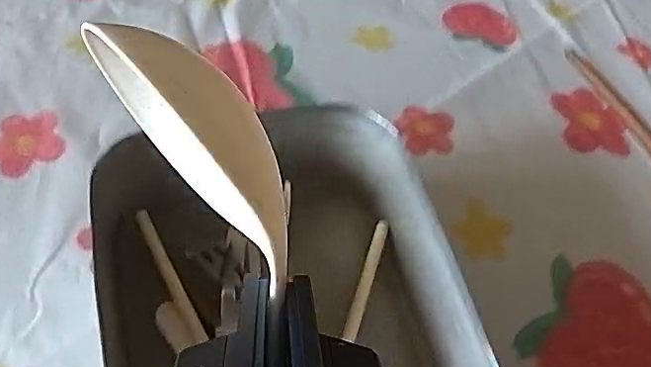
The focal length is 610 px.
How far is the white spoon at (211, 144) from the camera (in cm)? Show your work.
Physical size ≈ 2.1 cm
Endpoints: (177, 170), (255, 113)
Size in pixels = √((255 - 177)² + (170 - 113)²) = 97 px
Depth = focal length · physical size / size in pixels = 610 · 2.1 / 97 = 13.2 cm
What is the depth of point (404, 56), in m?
0.356
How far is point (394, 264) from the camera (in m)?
0.261
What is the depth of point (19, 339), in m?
0.230
